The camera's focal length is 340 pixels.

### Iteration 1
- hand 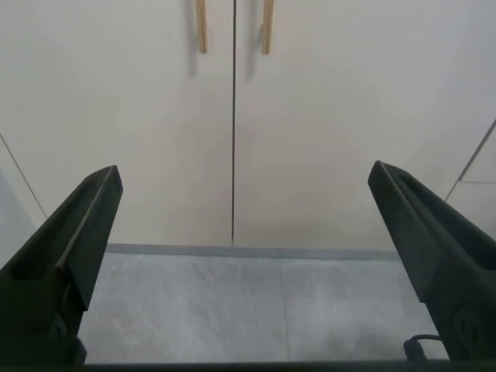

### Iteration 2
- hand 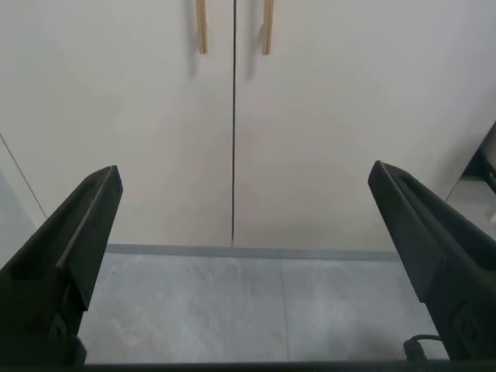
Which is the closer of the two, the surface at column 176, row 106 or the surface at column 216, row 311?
surface at column 176, row 106
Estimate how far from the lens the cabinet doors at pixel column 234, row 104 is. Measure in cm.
48.7
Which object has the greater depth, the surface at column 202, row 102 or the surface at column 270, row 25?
surface at column 202, row 102
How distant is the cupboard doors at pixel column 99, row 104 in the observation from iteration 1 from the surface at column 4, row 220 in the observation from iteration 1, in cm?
29.2
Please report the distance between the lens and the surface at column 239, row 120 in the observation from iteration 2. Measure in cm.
50.5
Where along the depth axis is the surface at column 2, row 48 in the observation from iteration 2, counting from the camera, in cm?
41.6
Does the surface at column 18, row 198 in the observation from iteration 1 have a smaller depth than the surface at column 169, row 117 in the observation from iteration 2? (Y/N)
N.
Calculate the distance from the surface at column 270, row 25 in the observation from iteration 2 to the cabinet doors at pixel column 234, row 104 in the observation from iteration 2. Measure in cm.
12.5
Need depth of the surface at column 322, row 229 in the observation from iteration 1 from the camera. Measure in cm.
69.1
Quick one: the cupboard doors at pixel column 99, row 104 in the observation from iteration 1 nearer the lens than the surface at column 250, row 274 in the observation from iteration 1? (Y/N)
Y.
